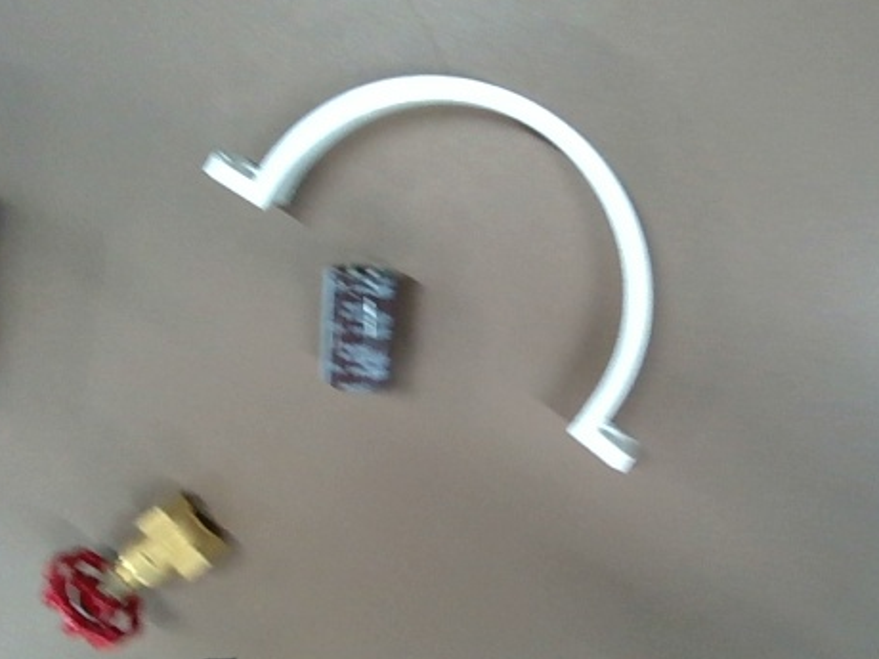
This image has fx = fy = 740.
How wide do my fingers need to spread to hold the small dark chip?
2.8 cm

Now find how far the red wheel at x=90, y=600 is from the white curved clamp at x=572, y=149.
29.2 cm

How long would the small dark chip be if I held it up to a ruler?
4.8 cm

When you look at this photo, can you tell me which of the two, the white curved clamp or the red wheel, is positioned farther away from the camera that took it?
The red wheel

